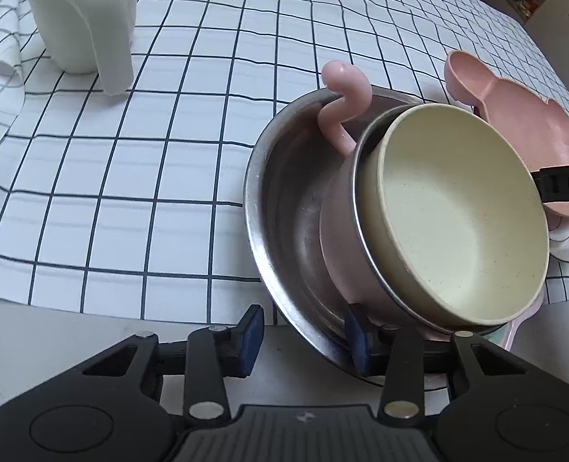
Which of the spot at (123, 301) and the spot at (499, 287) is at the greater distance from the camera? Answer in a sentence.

Given the spot at (123, 301) and the spot at (499, 287), the farther one from the lens is the spot at (123, 301).

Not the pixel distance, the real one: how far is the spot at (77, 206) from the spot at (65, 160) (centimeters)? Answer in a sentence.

The real-world distance between the spot at (77, 206) and the spot at (65, 160) is approximately 3.9 cm.

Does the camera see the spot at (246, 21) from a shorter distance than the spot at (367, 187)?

No

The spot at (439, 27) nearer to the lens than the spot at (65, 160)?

No

